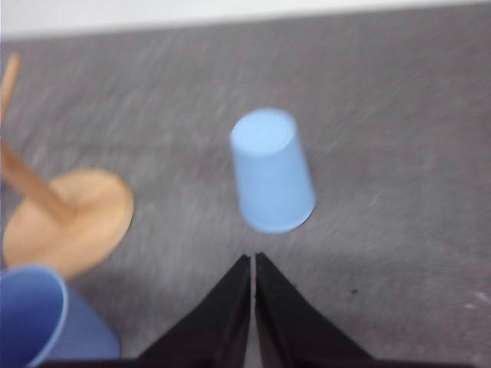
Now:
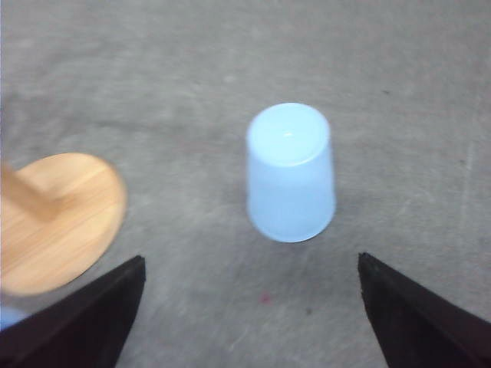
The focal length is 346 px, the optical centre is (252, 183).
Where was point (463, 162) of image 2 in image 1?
[423, 163]
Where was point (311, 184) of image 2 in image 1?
[288, 170]
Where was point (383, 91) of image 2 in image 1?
[352, 111]
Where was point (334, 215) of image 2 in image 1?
[314, 209]
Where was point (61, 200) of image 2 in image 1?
[79, 207]
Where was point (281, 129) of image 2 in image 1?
[261, 126]
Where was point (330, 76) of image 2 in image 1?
[307, 102]
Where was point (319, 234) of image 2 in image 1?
[302, 224]
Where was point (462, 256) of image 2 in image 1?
[425, 235]
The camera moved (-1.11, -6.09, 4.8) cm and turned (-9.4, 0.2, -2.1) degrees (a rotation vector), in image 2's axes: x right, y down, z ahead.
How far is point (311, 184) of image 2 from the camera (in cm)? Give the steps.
In image 1: (288, 170)
Lens distortion: small
With the camera's turn undone = (288, 170) rotated by (9.4, -0.2, 2.1) degrees = (289, 114)
Disparity in y = 114 - 184 = -70 px
Pixels from centre = 114 - 183 = -69 px
Depth = (focal length * move down - pixels from centre * move ahead) / disparity = (346 * (-6.09) - (-69) * 4.8) / (-70) = (-2107.14 - (-331.2)) / (-70) = -1775.94 / (-70) = 25.4 cm
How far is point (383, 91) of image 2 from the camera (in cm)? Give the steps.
In image 1: (352, 111)
Lens distortion: small
With the camera's turn undone = (352, 111) rotated by (9.4, -0.2, 2.1) degrees = (359, 53)
Disparity in y = 53 - 91 = -38 px
Pixels from centre = 53 - 183 = -130 px
Depth = (focal length * move down - pixels from centre * move ahead) / disparity = (346 * (-6.09) - (-130) * 4.8) / (-38) = (-2107.14 - (-624)) / (-38) = -1483.14 / (-38) = 39.0 cm
